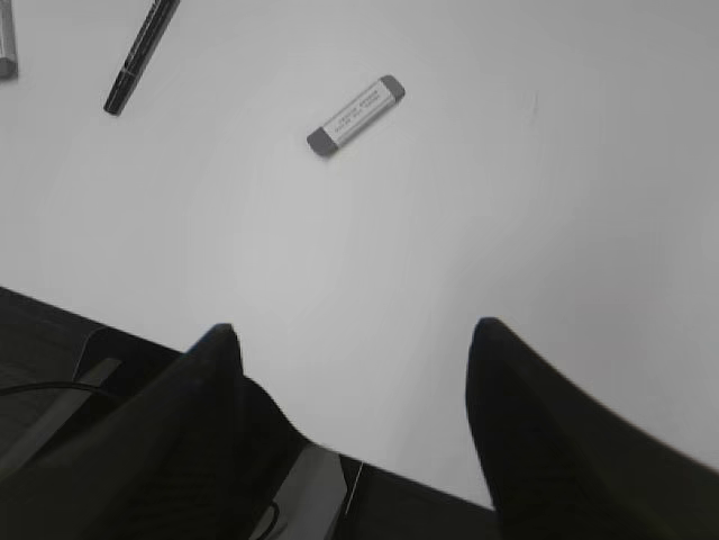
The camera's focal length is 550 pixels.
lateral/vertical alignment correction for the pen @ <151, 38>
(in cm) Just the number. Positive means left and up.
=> 12.0, 5.0
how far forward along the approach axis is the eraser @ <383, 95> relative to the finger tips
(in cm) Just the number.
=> 23.0
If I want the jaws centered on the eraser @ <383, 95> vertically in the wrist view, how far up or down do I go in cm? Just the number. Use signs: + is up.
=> 2.2
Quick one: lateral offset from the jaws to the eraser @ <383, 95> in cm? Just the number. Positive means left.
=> -2.0
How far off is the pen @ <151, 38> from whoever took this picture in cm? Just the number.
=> 33.8
